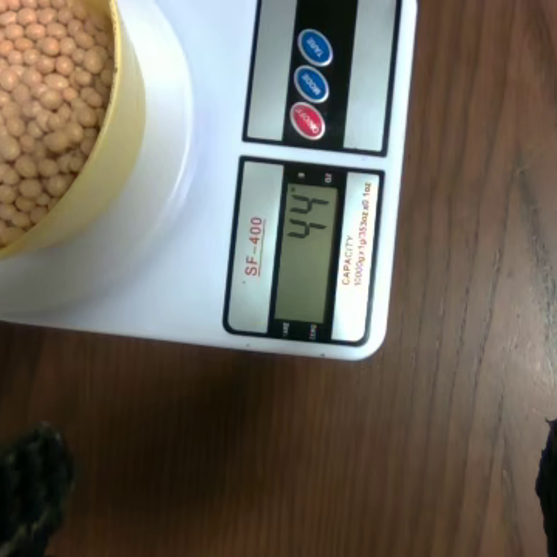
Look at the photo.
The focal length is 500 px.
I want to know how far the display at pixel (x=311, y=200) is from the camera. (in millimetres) The camera is 196 mm from the display at pixel (x=311, y=200).
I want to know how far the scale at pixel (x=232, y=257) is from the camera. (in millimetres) The camera is 195 mm from the scale at pixel (x=232, y=257).
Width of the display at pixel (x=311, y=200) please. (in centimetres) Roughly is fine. Approximately 2 cm.
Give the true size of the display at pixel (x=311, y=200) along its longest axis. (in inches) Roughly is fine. About 2 in, I think.
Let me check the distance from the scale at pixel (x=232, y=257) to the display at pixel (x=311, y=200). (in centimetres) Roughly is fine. ~4 cm
